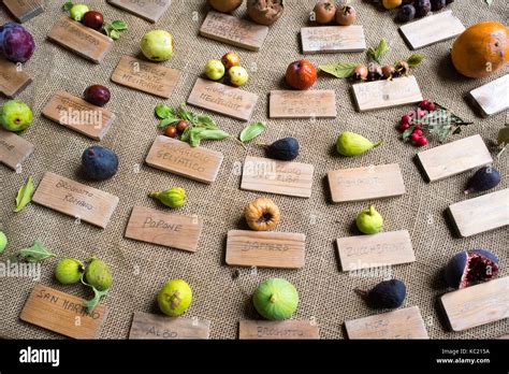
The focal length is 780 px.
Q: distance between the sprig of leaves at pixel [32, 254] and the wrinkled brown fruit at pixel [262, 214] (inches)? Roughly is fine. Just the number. 11
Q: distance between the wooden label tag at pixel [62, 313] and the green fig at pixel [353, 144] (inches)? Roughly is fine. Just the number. 17
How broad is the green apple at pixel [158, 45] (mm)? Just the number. 44
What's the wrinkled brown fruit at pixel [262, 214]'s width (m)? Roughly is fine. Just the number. 0.04
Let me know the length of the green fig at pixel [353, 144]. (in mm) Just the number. 58
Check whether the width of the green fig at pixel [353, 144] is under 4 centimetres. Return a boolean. true
